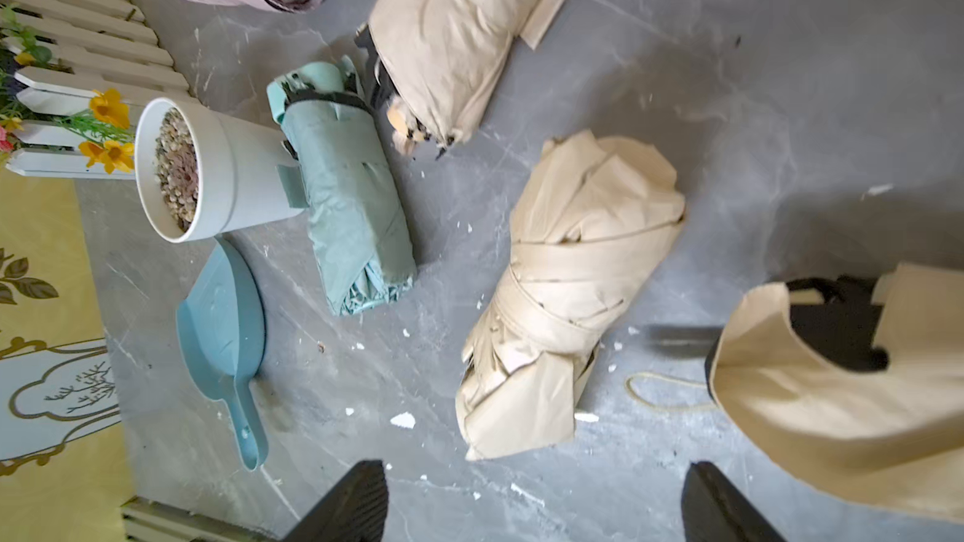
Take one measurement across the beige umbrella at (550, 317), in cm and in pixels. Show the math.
Real size ≈ 17.4 cm
Opposite edges: (482, 459), (636, 140)
Apparent size = √((636 − 482)² + (459 − 140)²) = 354 px
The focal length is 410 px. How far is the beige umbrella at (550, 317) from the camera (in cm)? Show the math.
Depth = focal length × real size / apparent size = 410 × 17.4 / 354 = 20.2 cm
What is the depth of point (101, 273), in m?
0.56
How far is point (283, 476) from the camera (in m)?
0.42
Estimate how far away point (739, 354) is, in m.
0.15
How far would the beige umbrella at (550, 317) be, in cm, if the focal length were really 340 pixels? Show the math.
Depth = focal length × real size / apparent size = 340 × 17.4 / 354 = 16.7 cm
